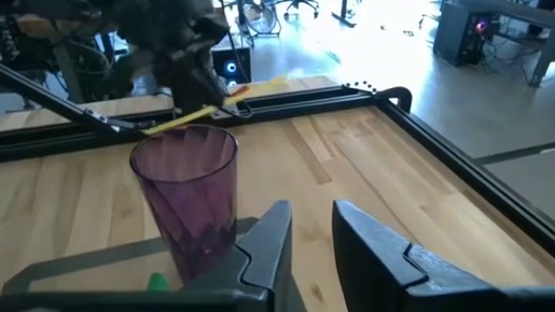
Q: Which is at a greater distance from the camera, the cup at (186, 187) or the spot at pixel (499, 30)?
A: the spot at pixel (499, 30)
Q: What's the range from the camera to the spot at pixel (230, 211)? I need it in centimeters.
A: 32.2 cm
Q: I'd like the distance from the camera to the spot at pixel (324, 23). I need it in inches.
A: 171.0 in
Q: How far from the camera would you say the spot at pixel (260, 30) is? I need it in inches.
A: 151.2 in
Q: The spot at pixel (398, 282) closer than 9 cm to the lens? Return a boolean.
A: true
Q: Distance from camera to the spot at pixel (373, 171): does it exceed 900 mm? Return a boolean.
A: false
